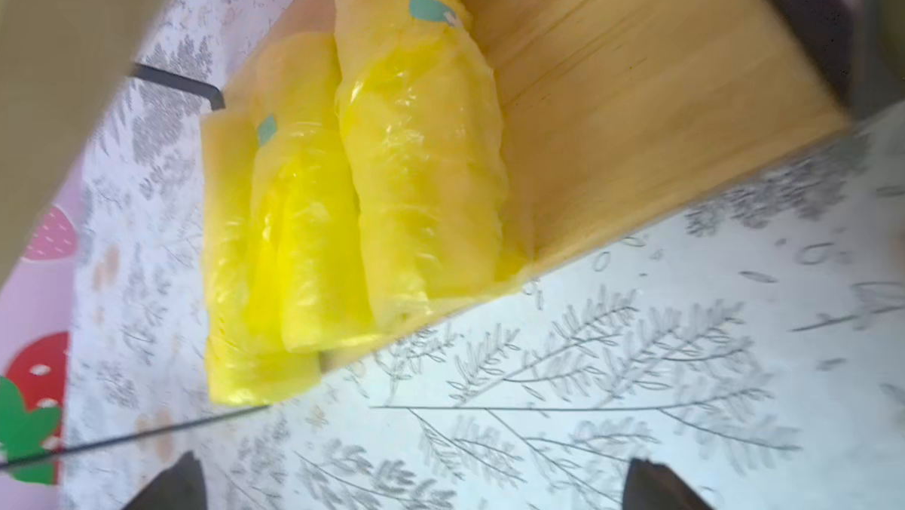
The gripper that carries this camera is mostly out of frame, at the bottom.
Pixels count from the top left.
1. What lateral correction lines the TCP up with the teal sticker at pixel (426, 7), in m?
Right by 0.005 m.
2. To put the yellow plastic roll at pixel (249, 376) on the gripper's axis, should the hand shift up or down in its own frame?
Down.
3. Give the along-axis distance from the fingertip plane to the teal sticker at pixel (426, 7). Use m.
Approximately 0.130 m.
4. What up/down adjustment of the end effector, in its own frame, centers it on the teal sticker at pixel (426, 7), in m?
Up by 0.068 m.
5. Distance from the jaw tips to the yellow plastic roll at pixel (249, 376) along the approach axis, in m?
Approximately 0.111 m.
